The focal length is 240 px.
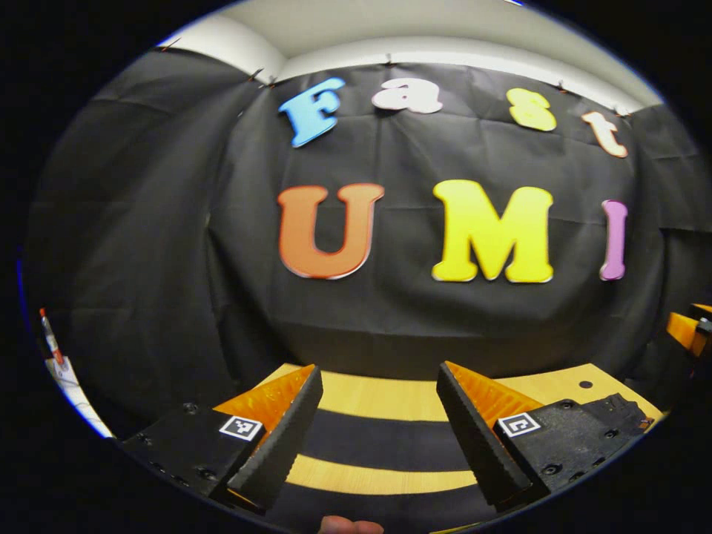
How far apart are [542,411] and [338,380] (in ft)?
2.019

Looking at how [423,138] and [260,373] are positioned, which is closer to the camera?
[423,138]

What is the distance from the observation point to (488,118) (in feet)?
1.655

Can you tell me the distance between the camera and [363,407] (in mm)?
449

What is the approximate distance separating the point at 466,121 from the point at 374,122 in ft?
0.912

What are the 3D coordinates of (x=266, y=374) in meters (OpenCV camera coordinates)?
(-0.316, 0.408, 0.695)

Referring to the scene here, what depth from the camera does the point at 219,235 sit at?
666mm

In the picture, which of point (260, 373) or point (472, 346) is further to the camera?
point (260, 373)

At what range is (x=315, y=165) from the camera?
64.9cm

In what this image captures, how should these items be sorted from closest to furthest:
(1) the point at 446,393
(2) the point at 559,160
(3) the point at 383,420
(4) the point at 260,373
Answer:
(1) the point at 446,393 < (3) the point at 383,420 < (2) the point at 559,160 < (4) the point at 260,373

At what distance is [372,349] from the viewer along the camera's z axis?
0.588m

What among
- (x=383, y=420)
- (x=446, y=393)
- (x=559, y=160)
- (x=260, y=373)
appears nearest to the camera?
(x=446, y=393)

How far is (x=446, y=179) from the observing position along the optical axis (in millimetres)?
540

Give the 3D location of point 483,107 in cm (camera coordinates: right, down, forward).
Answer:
(37.8, -58.0, 50.3)

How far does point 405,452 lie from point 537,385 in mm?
455

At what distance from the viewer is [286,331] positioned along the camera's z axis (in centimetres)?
65.0

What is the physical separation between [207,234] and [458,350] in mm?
854

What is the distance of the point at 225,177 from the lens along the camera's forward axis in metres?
0.666

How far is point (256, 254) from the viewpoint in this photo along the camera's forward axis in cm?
66.1

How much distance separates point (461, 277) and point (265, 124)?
86.8 cm

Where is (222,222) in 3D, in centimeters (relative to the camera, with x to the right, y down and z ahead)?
(-43.0, -16.0, 66.4)

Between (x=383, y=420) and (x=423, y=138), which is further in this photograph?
(x=423, y=138)

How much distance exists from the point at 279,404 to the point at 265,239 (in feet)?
2.107
